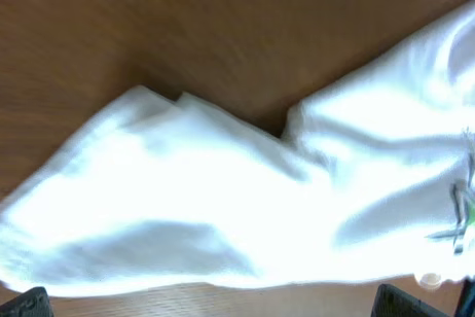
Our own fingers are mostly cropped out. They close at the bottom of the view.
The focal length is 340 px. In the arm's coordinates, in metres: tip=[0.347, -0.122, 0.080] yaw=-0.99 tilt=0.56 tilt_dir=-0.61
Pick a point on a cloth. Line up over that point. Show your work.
Cloth: at (174, 199)
Where the gripper would land: (122, 211)
Gap right in the picture ~ 0.027 m
Gap up in the picture ~ 0.004 m
Picture right, in the arm's axes = (cos(yaw), sin(yaw)) = (cos(-0.99), sin(-0.99)) = (0.549, -0.836)
Picture up, in the arm's axes = (-sin(yaw), cos(yaw)) = (0.836, 0.549)
Move = gap right * picture right + gap up * picture up = 0.027 * (0.549, -0.836) + 0.004 * (0.836, 0.549) = (0.018, -0.020) m
New position = tip + move = (0.347, -0.122) + (0.018, -0.020) = (0.365, -0.142) m
Distance to move = sqrt(0.018**2 + (-0.020)**2) = 0.027 m
Lined up already (within 0.02 m)? 0.027 >= 0.02, so no
